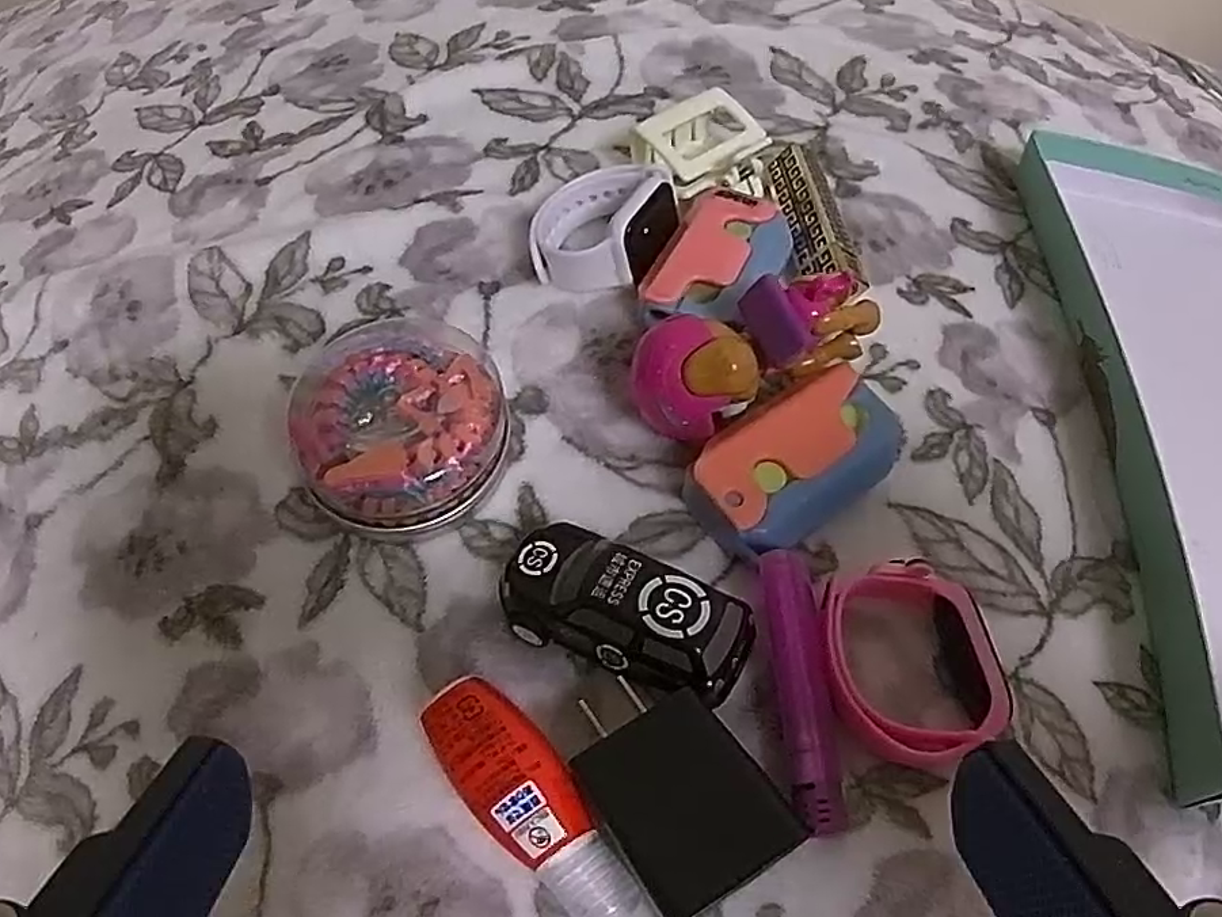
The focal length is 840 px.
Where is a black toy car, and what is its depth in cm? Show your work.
Location: (635, 615)
Edges: (506, 566), (749, 661)
Apparent size = sqrt((749 - 506)^2 + (661 - 566)^2) = 261 px
True size ≈ 7.3 cm
Distance = focal length * true size / apparent size = 840 * 7.3 / 261 = 23.5 cm
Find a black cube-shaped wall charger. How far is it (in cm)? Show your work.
Location: (689, 818)
Edges: (603, 826), (736, 738)
Apparent size = sqrt((736 - 603)^2 + (826 - 738)^2) = 159 px
True size ≈ 3.9 cm
Distance = focal length * true size / apparent size = 840 * 3.9 / 159 = 20.6 cm
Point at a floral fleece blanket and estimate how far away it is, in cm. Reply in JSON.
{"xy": [58, 337], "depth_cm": 30.7}
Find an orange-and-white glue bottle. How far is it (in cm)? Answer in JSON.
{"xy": [520, 805], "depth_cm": 20.0}
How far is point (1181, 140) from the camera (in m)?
0.371
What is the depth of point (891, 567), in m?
0.235
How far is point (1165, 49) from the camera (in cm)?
42.9
